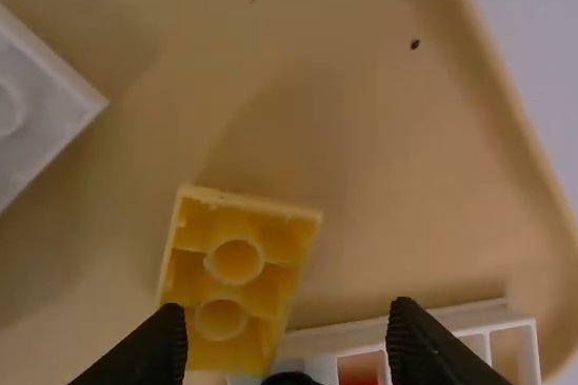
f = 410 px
Operator: Any idea how wide the upturned yellow block is? Give it in mm.
Robot: Roughly 32 mm.
